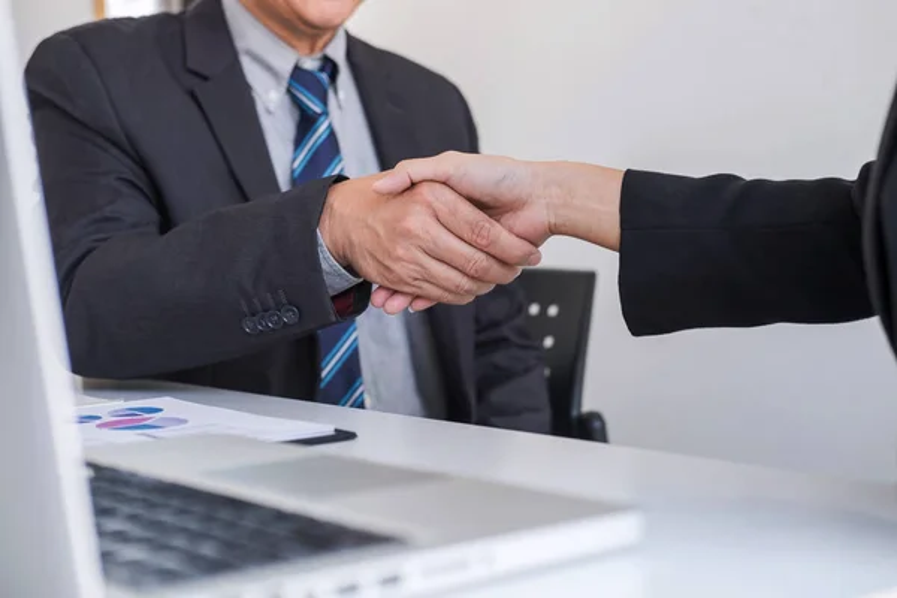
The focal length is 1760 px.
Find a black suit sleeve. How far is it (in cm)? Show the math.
Position in the image: (148, 262)
Endpoints: (26, 76), (268, 346)
Size in pixels = √((268 − 26)² + (346 − 76)²) = 363 px
Actual size ≈ 33.2 cm
Distance = focal length × actual size ÷ size in pixels = 1760 × 33.2 ÷ 363 = 161.0 cm
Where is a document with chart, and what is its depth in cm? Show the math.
Position in the image: (184, 423)
Endpoints: (79, 420), (334, 429)
Size in pixels = √((334 − 79)² + (429 − 420)²) = 255 px
Actual size ≈ 20.2 cm
Distance = focal length × actual size ÷ size in pixels = 1760 × 20.2 ÷ 255 = 139.4 cm
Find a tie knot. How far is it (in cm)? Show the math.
Position in the image: (313, 87)
Endpoints: (301, 109), (328, 57)
Size in pixels = √((328 − 301)² + (109 − 57)²) = 59 px
Actual size ≈ 6.3 cm
Distance = focal length × actual size ÷ size in pixels = 1760 × 6.3 ÷ 59 = 187.9 cm
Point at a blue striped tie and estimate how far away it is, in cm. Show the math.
Position in the image: (314, 168)
Endpoints: (305, 69), (344, 404)
Size in pixels = √((344 − 305)² + (404 − 69)²) = 337 px
Actual size ≈ 35.4 cm
Distance = focal length × actual size ÷ size in pixels = 1760 × 35.4 ÷ 337 = 184.9 cm
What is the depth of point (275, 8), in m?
1.879
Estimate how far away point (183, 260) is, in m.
1.581
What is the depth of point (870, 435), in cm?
247.0
